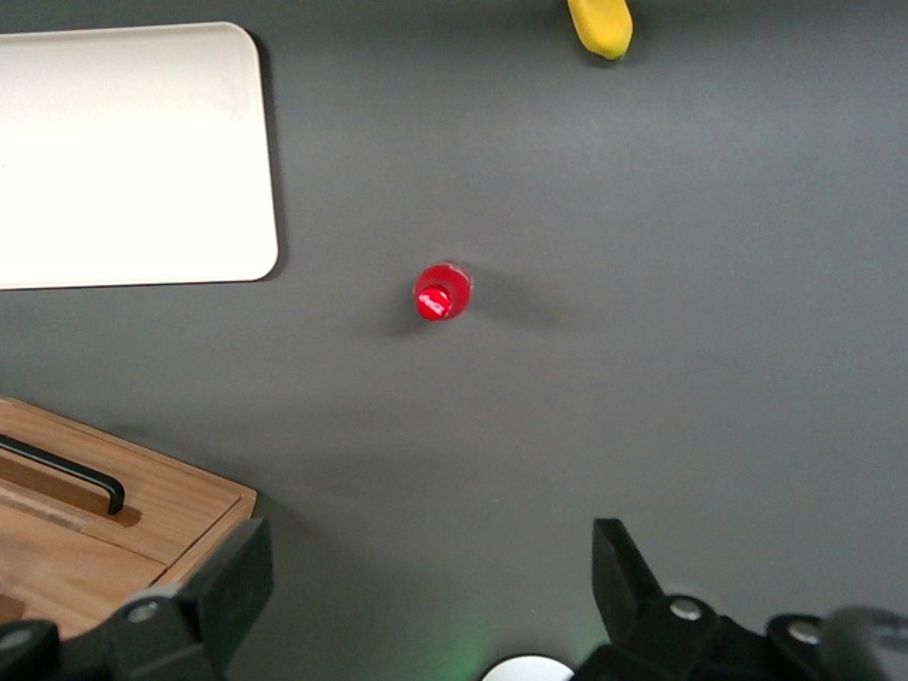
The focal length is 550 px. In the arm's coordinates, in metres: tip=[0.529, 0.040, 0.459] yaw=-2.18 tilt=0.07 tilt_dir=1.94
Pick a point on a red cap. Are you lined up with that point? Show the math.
Red cap: at (441, 294)
Where the gripper would land: (471, 309)
Gap right in the image: about -0.019 m
Gap up in the image: about 0.034 m
Image right, in the arm's axes = (cos(yaw), sin(yaw)) = (cos(-2.18), sin(-2.18)) = (-0.572, -0.820)
Image up, in the arm's axes = (-sin(yaw), cos(yaw)) = (0.820, -0.572)
Move = gap right * image right + gap up * image up = -0.019 * (-0.572, -0.820) + 0.034 * (0.820, -0.572) = (0.039, -0.004) m
Goal = tip + move = (0.529, 0.040) + (0.039, -0.004) = (0.568, 0.036) m
Distance to move = sqrt(0.039^2 + (-0.004)^2) = 0.039 m
Lined up (within 0.02 m)? 0.039 >= 0.02, so no
